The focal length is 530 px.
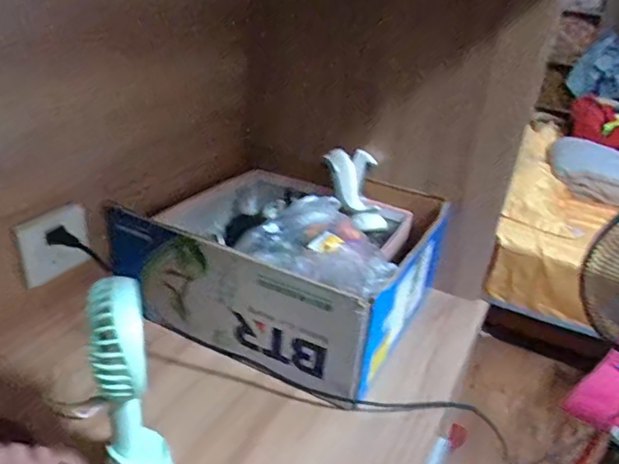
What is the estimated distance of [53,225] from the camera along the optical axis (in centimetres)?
61.8

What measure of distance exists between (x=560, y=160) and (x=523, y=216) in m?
0.652

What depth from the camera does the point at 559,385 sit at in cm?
204.8

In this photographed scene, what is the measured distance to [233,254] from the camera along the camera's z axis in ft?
1.989

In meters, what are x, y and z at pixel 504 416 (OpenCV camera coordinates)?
(0.627, 0.595, 1.693)

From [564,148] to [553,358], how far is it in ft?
3.322

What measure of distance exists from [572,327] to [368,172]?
1.453 metres

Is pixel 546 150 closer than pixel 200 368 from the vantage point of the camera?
No

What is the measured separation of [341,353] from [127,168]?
572mm

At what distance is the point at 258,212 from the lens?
2.817 feet

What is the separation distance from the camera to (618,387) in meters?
1.402

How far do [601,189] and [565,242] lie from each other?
1.403 ft

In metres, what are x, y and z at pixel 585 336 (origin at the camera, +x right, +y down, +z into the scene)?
(0.997, 0.376, 1.897)

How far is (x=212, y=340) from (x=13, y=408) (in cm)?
23.6

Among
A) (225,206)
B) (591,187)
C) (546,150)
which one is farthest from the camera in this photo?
(546,150)

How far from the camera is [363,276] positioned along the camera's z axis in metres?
0.578

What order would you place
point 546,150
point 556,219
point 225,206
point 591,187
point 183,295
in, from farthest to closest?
1. point 546,150
2. point 591,187
3. point 556,219
4. point 225,206
5. point 183,295

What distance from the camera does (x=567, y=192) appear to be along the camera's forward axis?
2.056m

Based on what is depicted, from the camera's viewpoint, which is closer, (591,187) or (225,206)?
(225,206)

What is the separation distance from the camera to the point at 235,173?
37.40 inches

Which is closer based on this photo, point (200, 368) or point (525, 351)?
point (200, 368)

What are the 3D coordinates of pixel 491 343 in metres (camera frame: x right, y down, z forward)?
(0.716, 0.440, 2.071)

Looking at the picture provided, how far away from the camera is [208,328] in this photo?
0.669 m
